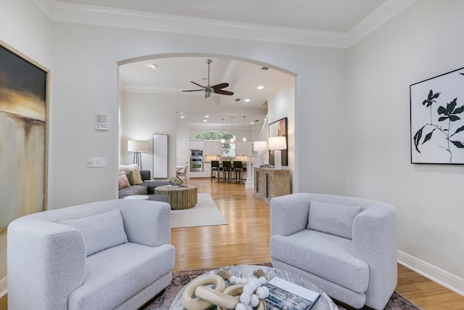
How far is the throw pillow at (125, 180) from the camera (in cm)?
496.5
